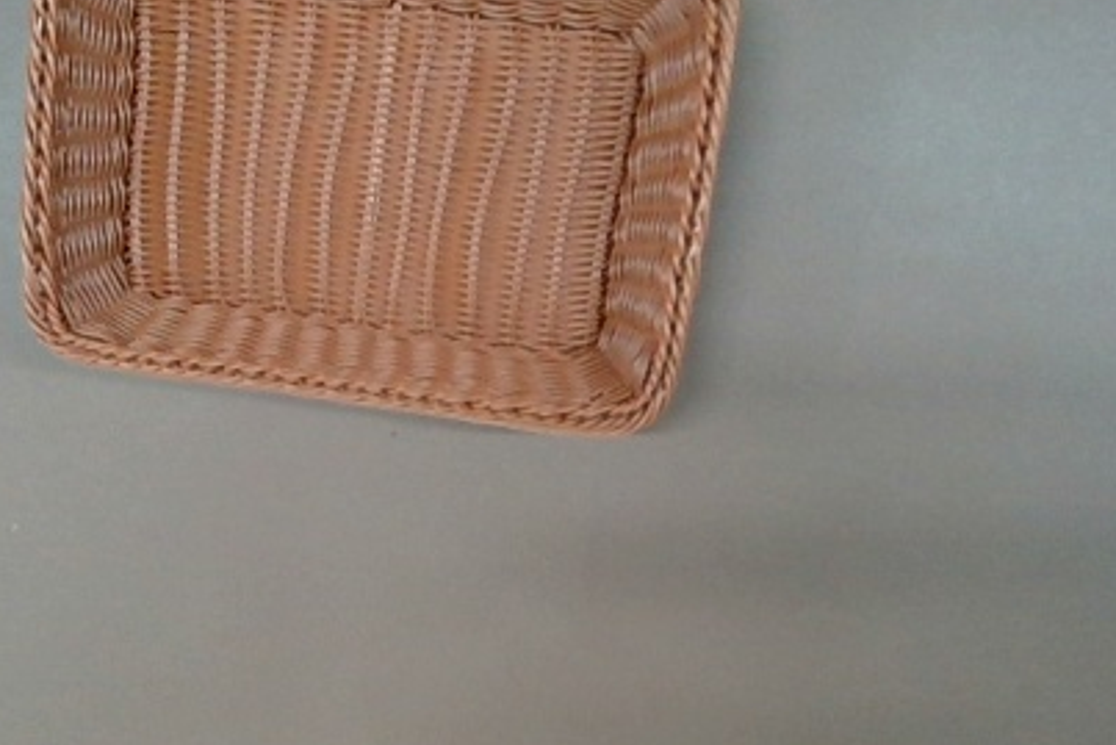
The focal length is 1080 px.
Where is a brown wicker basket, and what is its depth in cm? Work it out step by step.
Position in the image: (375, 148)
Edge pixels: (29, 97), (706, 196)
Span in the image = sqrt((706 - 29)^2 + (196 - 97)^2) = 684 px
Real span: about 34.4 cm
Depth = focal length * real span / span in the image = 1080 * 34.4 / 684 = 54.3 cm
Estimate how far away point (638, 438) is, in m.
0.63
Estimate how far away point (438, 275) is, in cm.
60.8
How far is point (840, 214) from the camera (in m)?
0.60
